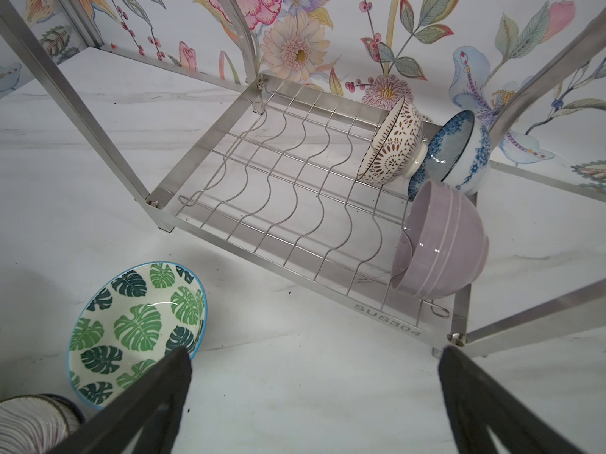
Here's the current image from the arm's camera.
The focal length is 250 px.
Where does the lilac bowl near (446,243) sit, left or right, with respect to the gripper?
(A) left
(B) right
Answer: (B) right
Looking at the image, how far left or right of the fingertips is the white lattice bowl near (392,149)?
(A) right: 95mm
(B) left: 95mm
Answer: (A) right: 95mm
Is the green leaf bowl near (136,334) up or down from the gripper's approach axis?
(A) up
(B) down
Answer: (B) down
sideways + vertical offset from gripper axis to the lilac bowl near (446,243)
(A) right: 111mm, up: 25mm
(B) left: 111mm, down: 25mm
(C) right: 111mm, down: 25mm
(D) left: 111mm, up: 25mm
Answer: (C) right: 111mm, down: 25mm
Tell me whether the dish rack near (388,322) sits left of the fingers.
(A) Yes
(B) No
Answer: (B) No
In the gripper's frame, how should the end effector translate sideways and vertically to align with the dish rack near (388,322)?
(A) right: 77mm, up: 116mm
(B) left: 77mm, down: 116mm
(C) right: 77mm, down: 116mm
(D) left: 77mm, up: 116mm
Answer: (C) right: 77mm, down: 116mm
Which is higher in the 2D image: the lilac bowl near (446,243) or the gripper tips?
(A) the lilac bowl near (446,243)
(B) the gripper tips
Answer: (A) the lilac bowl near (446,243)
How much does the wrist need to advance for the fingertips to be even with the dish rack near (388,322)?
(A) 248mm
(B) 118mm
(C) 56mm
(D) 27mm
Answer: (B) 118mm
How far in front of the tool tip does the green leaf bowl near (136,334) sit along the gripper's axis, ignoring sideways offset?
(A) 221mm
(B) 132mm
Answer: (B) 132mm
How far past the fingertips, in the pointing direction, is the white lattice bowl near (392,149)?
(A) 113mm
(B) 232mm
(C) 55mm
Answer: (B) 232mm
